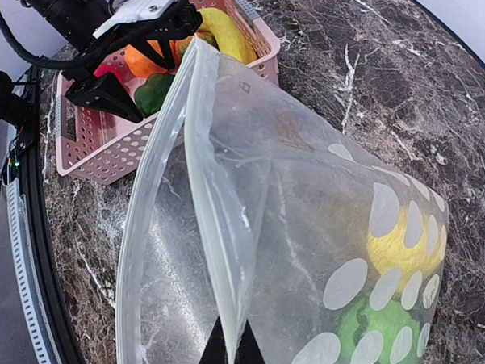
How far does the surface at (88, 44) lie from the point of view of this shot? Depth: 8.3 inches.
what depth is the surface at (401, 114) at Its depth is about 11.3 inches.
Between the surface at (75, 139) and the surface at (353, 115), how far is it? It comes to 14.2 inches.
